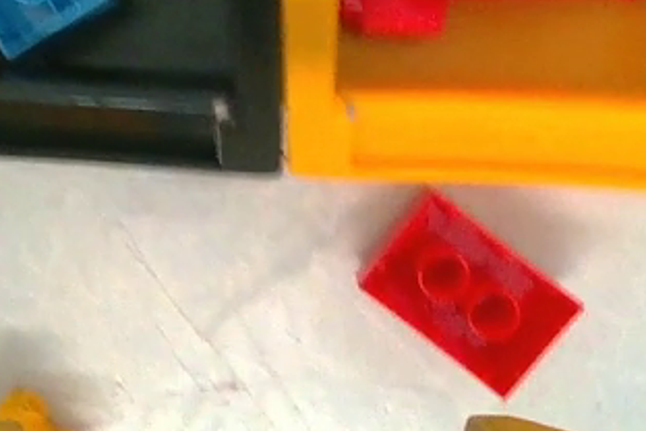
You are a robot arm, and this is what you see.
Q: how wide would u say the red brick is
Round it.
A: 3 cm.
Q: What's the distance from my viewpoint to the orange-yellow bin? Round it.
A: 19 cm.
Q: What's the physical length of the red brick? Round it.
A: 5 cm.
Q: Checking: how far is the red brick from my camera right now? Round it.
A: 21 cm.
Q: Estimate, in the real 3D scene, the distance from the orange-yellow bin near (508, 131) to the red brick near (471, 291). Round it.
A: 5 cm.
